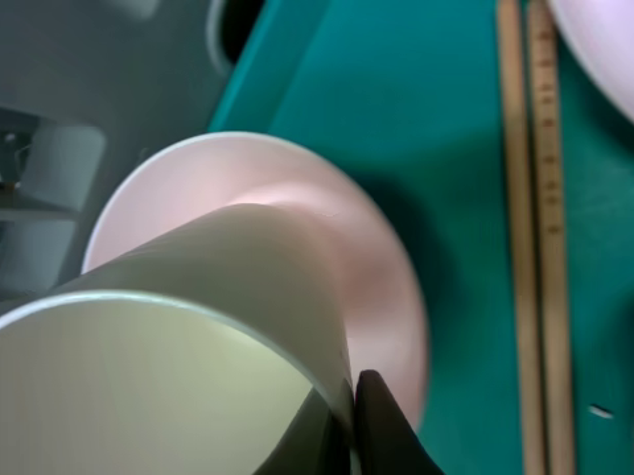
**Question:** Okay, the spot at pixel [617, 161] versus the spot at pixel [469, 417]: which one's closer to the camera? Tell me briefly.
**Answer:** Going with the spot at pixel [617, 161].

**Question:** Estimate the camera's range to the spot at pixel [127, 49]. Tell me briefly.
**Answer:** Estimated at 13.7 cm.

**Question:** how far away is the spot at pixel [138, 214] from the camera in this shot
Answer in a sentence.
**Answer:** Its depth is about 14.2 cm.

